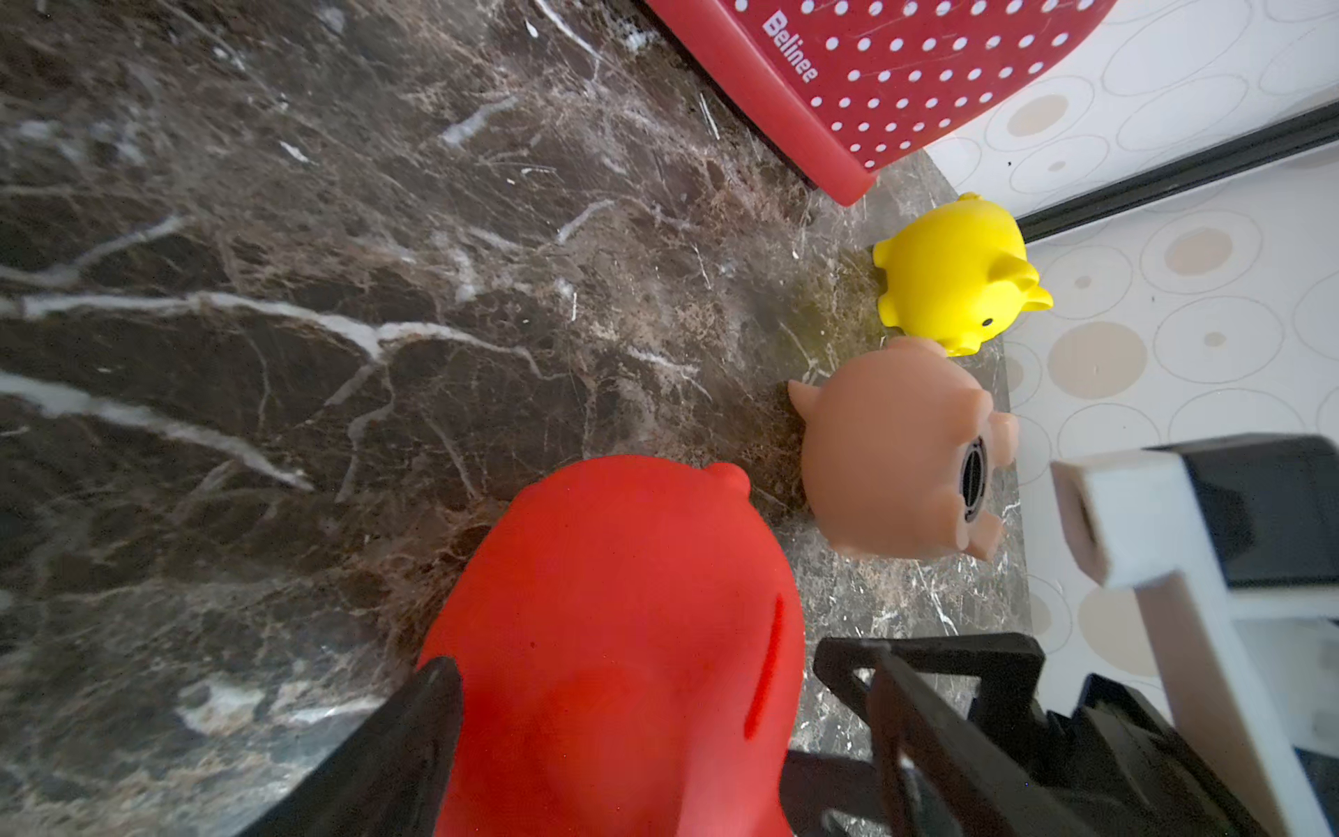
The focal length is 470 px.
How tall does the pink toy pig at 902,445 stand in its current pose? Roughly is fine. 10 cm
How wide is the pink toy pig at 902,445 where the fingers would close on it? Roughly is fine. 12 cm
